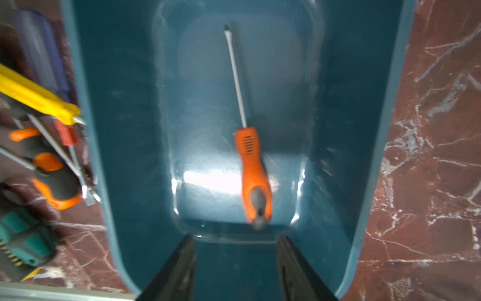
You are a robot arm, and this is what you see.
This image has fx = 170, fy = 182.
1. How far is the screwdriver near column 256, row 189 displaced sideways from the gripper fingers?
Maybe 0.6 inches to the right.
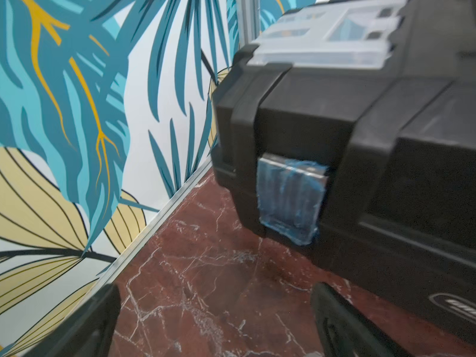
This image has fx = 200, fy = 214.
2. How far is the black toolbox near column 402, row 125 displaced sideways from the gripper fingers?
Maybe 3.3 inches to the right.
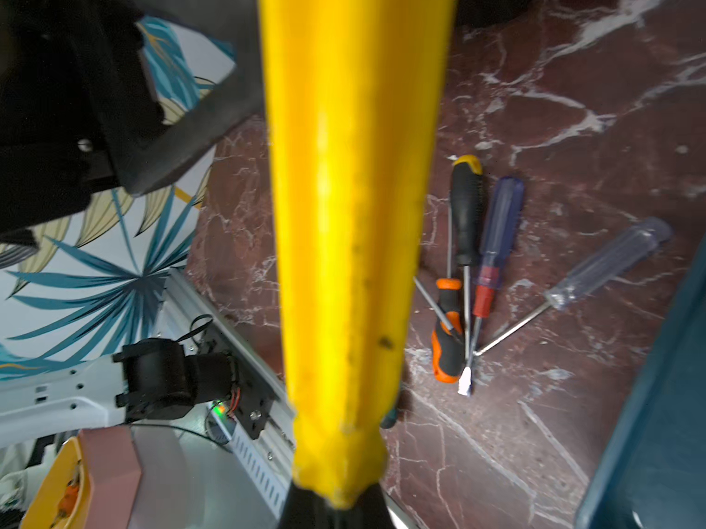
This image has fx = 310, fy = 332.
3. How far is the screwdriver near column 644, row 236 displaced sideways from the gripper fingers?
Maybe 7.3 inches to the right.
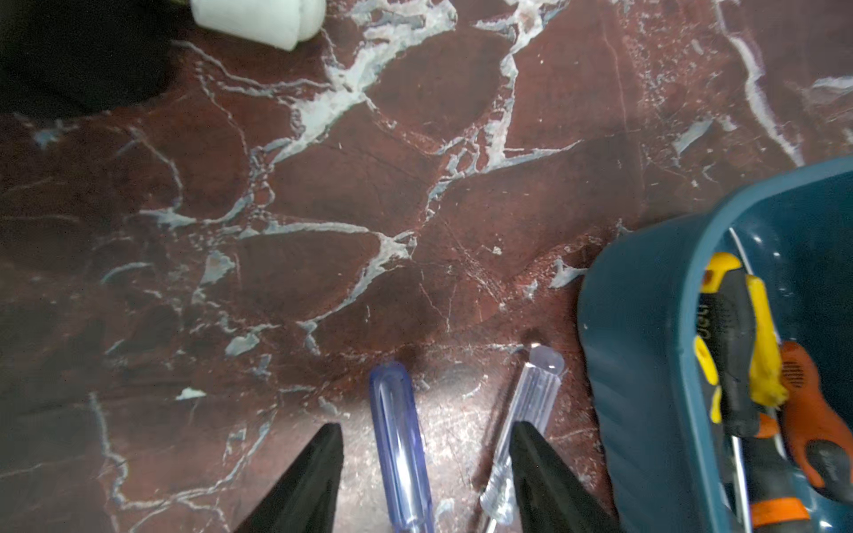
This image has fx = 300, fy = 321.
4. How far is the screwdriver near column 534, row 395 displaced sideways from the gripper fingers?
Maybe 1.9 inches to the right.
